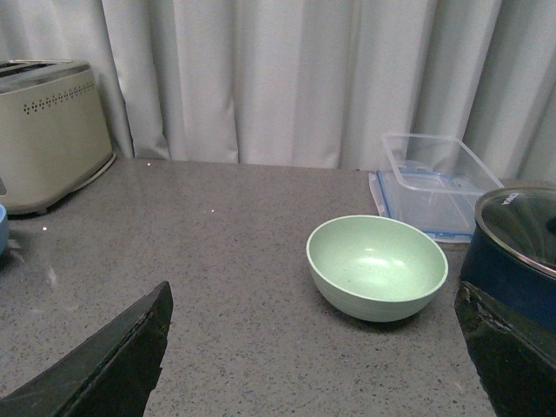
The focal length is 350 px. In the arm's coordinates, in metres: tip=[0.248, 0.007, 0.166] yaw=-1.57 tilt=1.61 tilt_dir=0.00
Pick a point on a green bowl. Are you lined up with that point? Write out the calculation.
Green bowl: at (377, 267)
Spot straight below the gripper: below the image
Gap right in the image: about 0.102 m
Gap up in the image: about 0.245 m
Image right, in the arm's axes = (cos(yaw), sin(yaw)) = (cos(-1.57), sin(-1.57)) = (0.001, -1.000)
Image up, in the arm's axes = (-sin(yaw), cos(yaw)) = (1.000, 0.001)
Move = gap right * image right + gap up * image up = 0.102 * (0.001, -1.000) + 0.245 * (1.000, 0.001) = (0.245, -0.102) m
Goal = tip + move = (0.248, 0.007) + (0.245, -0.102) = (0.493, -0.095) m
Length of the move = sqrt(0.245^2 + (-0.102)^2) = 0.265 m
Lined up (within 0.02 m)? 0.265 >= 0.02, so no
